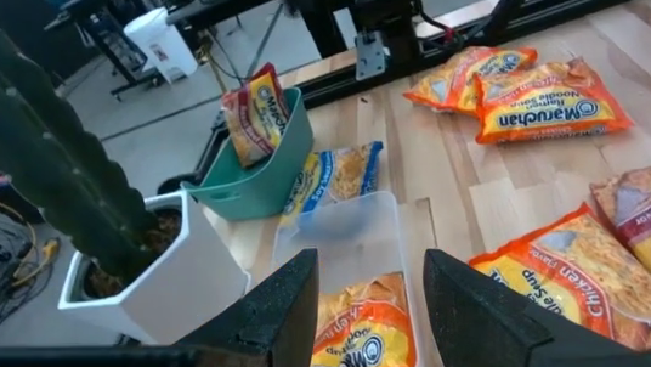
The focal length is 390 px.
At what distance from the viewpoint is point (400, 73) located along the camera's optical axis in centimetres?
64.6

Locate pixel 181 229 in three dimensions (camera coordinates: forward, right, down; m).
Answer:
(0.346, -0.125, 0.040)

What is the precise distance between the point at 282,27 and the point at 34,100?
3.936 metres

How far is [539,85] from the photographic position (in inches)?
17.26

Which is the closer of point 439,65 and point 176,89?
point 439,65

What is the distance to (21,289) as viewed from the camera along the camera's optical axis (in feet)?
8.133

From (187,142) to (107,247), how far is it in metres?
2.845

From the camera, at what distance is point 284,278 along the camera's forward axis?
84 mm

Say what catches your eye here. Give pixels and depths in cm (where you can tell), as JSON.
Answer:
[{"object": "teal bin", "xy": [254, 168]}, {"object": "packet", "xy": [254, 108], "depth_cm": 58.7}]

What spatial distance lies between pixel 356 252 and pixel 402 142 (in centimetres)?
18.0

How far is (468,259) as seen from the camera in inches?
14.33

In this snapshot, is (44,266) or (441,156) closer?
(441,156)

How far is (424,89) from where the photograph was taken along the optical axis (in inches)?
21.73

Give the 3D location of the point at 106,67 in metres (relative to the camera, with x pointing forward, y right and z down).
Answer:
(5.451, -2.977, -1.575)

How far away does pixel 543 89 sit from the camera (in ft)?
1.417

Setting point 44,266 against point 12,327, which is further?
point 44,266

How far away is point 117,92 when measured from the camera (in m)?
4.733

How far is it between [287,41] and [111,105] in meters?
2.326
